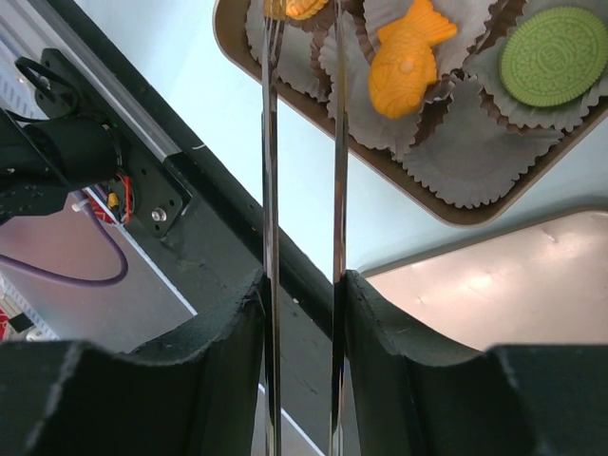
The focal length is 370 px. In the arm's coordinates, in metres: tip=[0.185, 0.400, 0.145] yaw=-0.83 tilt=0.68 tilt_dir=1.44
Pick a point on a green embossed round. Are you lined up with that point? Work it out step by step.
Green embossed round: at (554, 57)
Where the gripper would land if lowered straight down: (393, 193)
Offset right in the picture ≈ 0.077 m
Offset up in the picture ≈ 0.081 m
Picture right, in the arm's axes = (cos(yaw), sin(yaw)) = (cos(-0.83), sin(-0.83)) = (0.675, -0.738)
Picture up, in the arm's axes = (-sin(yaw), cos(yaw)) = (0.738, 0.675)
Move = offset right × picture right + offset up × picture up = 0.077 × (0.675, -0.738) + 0.081 × (0.738, 0.675) = (0.112, -0.002) m
Goal = tip + move = (0.185, 0.400) + (0.112, -0.002) = (0.297, 0.398) m
Length of the move = √(0.112² + (-0.002)²) = 0.112 m
Lined up (within 0.02 m)? 0.112 ≥ 0.02, so no
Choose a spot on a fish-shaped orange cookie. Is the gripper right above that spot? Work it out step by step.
Fish-shaped orange cookie: at (404, 68)
Where the gripper would land if lowered straight down: (393, 193)
Offset right in the picture ≈ 0.009 m
Offset up in the picture ≈ 0.077 m
Picture right, in the arm's axes = (cos(yaw), sin(yaw)) = (cos(-0.83), sin(-0.83)) = (0.675, -0.738)
Picture up, in the arm's axes = (-sin(yaw), cos(yaw)) = (0.738, 0.675)
Move = offset right × picture right + offset up × picture up = 0.009 × (0.675, -0.738) + 0.077 × (0.738, 0.675) = (0.063, 0.045) m
Goal = tip + move = (0.185, 0.400) + (0.063, 0.045) = (0.248, 0.445) m
Length of the move = √(0.063² + 0.045²) = 0.077 m
Lined up (within 0.02 m)? 0.077 ≥ 0.02, so no
